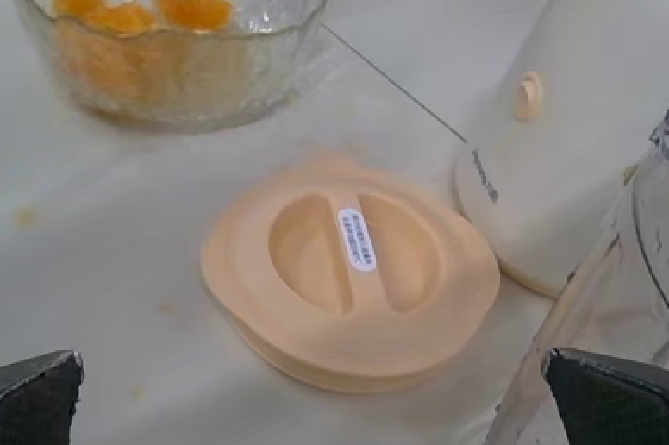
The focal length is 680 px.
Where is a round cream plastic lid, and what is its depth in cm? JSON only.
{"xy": [354, 278], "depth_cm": 30.3}
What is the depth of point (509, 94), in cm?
32.6
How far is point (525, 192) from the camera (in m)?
0.322
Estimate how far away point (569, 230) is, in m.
0.317
